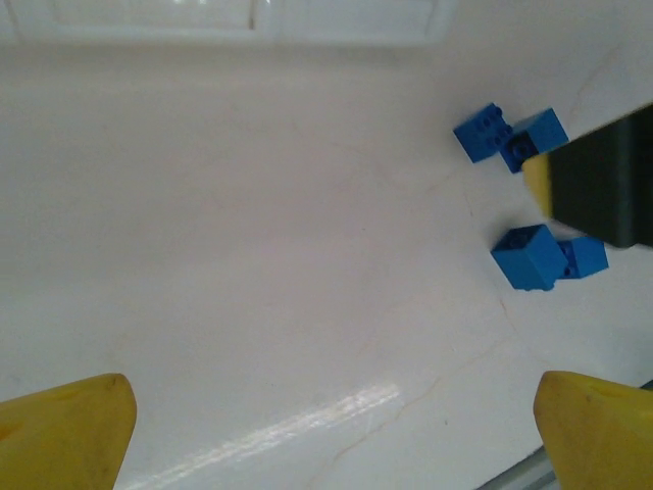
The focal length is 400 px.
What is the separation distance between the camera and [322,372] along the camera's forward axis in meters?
0.246

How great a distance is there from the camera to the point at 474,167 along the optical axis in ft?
1.036

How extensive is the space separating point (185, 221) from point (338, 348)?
12.0cm

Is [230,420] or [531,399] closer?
[230,420]

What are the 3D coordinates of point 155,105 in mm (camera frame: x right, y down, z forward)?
(-95, -77, 222)

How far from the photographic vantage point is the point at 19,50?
0.198m

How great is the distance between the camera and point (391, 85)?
29.0 cm

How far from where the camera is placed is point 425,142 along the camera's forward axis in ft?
0.978

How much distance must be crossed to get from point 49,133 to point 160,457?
0.572 ft

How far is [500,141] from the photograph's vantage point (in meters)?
0.300

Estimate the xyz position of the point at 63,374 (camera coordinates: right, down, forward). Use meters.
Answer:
(-0.127, 0.063, 0.191)

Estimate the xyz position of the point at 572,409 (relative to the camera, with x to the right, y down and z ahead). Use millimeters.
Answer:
(50, 33, 80)

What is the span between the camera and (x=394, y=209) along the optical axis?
280 mm

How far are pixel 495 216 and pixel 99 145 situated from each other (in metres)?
0.279

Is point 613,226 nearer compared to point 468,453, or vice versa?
point 613,226

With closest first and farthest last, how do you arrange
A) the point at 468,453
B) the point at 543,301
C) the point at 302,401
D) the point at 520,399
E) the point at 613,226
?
the point at 613,226 < the point at 302,401 < the point at 468,453 < the point at 520,399 < the point at 543,301

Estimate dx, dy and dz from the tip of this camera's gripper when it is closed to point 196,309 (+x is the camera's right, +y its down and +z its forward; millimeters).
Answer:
(-73, 1, 126)

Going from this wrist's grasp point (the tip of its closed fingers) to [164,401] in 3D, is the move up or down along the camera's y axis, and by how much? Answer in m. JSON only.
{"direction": "down", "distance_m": 0.047}

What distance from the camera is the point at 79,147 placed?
204 millimetres

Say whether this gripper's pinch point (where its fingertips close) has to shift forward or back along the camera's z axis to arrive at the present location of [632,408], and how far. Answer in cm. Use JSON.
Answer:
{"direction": "back", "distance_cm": 2.2}

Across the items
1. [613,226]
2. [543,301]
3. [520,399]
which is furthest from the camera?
[543,301]

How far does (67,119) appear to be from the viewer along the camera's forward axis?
203mm

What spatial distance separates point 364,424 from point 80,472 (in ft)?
0.673

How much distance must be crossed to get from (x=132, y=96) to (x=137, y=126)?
0.055 ft

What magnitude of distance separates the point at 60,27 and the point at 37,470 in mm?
187

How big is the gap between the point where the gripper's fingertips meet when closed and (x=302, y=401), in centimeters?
15.8
